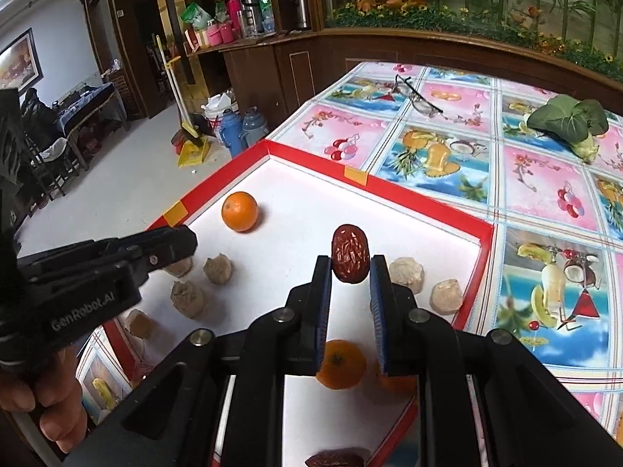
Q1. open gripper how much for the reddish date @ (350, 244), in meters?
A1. 0.017 m

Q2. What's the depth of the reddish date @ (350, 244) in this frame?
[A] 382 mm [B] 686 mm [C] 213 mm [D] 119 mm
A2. D

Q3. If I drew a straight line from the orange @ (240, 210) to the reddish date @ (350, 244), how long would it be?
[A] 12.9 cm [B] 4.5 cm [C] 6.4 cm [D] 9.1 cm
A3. A

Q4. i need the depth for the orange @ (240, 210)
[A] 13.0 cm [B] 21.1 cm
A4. B

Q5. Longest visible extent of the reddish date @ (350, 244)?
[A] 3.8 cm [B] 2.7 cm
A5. B

